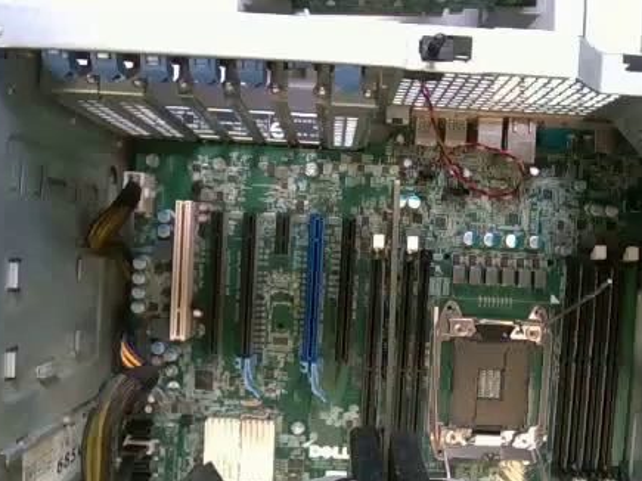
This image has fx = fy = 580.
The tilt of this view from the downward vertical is 5 deg.
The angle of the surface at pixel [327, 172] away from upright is 86 deg.
